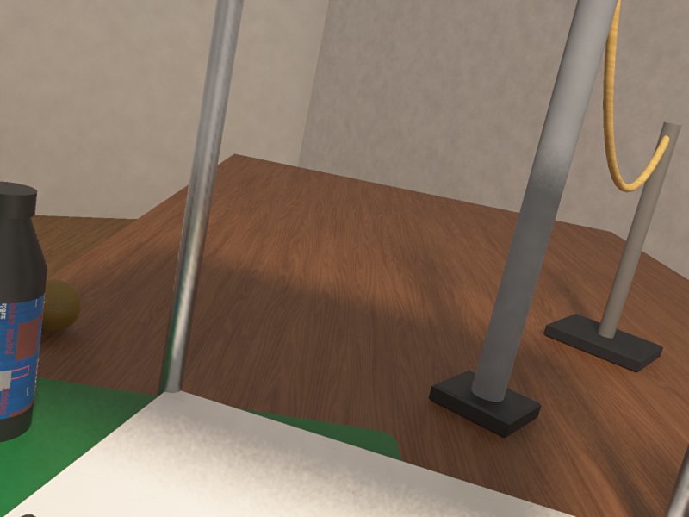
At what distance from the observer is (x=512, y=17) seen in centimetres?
301.0

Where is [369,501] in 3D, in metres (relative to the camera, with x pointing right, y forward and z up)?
(0.014, 0.408, -0.140)

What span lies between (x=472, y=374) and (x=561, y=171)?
0.193 m

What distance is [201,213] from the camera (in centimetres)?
45.3

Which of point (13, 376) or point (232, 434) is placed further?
point (232, 434)

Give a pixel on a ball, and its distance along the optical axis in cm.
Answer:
(59, 306), 53.6 cm

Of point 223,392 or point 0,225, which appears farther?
point 223,392

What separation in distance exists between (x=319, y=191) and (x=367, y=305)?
0.667 metres

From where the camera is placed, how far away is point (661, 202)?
2502 millimetres

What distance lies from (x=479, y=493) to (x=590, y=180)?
247.5cm

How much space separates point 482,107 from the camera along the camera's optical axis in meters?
3.138

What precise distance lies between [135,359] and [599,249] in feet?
3.714

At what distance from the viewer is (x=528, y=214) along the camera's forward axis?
52.9cm

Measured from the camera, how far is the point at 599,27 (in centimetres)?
49.1

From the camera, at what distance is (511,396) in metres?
0.580

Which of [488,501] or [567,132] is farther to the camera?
[567,132]

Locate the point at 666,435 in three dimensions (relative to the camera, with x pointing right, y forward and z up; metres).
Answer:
(0.275, 0.607, -0.151)

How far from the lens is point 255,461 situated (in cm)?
42.5
